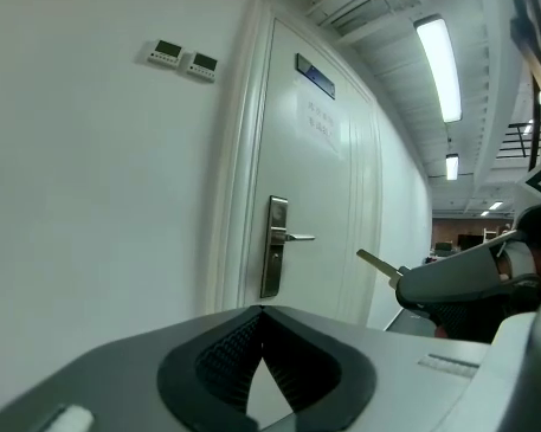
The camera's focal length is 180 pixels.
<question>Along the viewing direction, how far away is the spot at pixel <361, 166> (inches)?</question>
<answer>37.7 in</answer>
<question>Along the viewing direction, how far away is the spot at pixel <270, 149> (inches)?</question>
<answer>22.2 in</answer>
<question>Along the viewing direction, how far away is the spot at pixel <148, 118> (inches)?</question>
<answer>13.2 in</answer>
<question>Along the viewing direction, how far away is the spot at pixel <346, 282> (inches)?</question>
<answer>34.3 in</answer>
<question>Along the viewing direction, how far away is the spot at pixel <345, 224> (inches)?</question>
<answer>33.2 in</answer>
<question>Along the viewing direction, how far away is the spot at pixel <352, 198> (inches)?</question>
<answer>34.8 in</answer>
